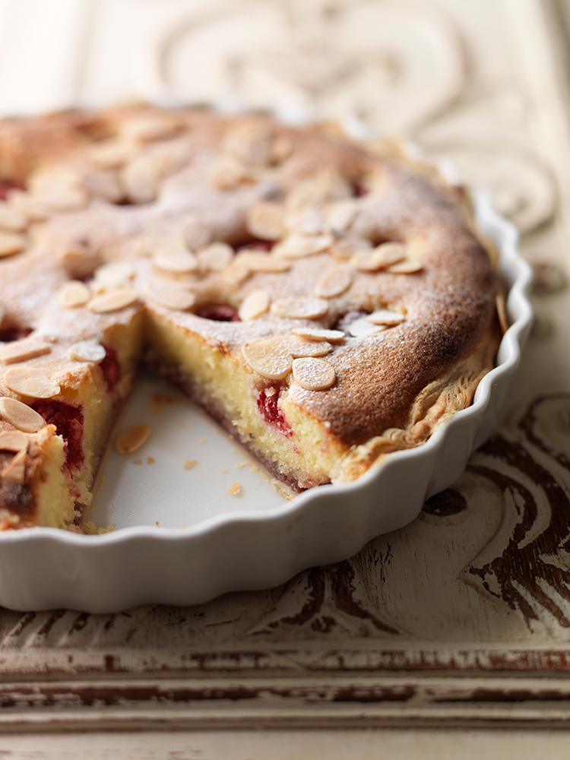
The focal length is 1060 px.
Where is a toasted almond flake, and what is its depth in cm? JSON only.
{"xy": [302, 245], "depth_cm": 34.5}
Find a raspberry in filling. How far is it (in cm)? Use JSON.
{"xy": [65, 428], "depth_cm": 30.6}
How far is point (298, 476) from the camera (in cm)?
30.7
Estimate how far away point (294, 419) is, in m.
0.30
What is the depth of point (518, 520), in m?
0.30
